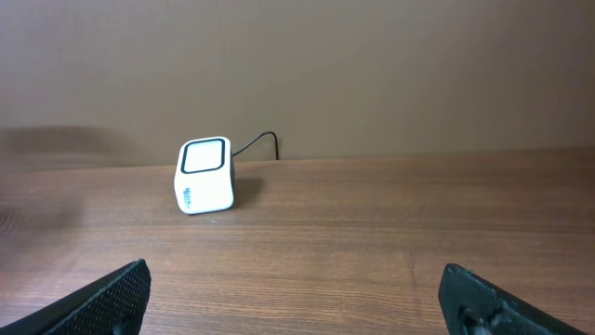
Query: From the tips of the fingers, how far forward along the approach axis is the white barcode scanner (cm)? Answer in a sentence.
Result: For the fingertips to be even with the white barcode scanner, the arm must advance 34.7cm.
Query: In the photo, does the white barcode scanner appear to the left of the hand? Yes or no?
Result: Yes
